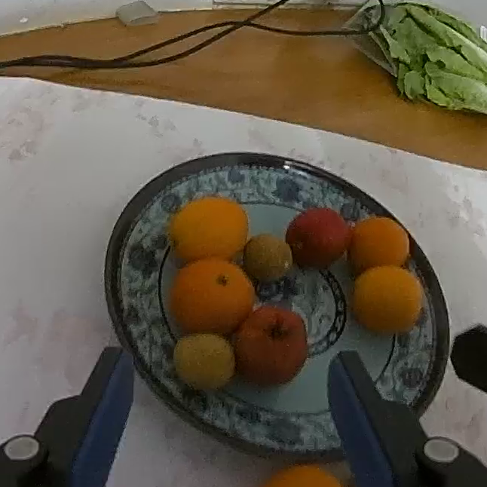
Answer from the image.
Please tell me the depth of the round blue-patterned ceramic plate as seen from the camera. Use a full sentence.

The scene depth at the round blue-patterned ceramic plate is 18.5 cm.

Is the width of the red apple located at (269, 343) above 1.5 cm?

Yes.

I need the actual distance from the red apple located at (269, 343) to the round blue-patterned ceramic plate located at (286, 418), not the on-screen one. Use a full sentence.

The actual distance between the red apple located at (269, 343) and the round blue-patterned ceramic plate located at (286, 418) is close to 3.8 cm.

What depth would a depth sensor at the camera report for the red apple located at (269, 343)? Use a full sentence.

In this image, the depth of the red apple located at (269, 343) is roughly 17.4 cm.

